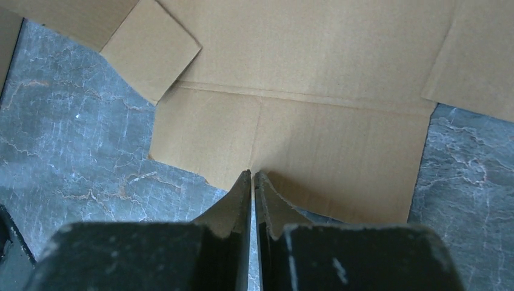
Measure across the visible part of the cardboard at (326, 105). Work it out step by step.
Physical span ≈ 16.6 cm
Endpoints: (168, 93), (430, 113)
Span in pixels = √((430 − 168)² + (113 − 93)²) = 263 px
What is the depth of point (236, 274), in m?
0.058
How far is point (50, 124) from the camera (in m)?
0.287
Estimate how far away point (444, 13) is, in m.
0.117
